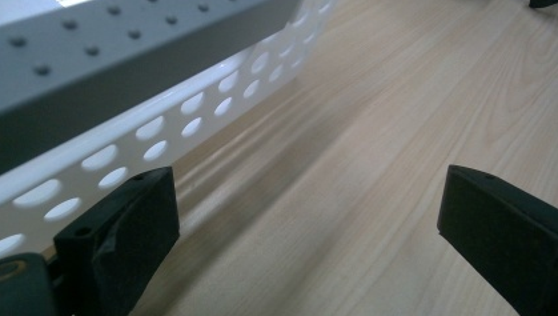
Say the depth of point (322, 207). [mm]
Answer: 129 mm
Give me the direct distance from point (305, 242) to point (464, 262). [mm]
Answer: 80 mm
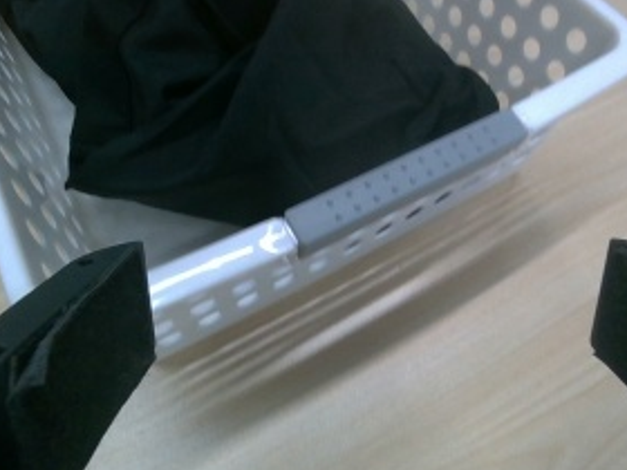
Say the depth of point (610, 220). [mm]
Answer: 228 mm
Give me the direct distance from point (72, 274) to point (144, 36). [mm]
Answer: 122 mm
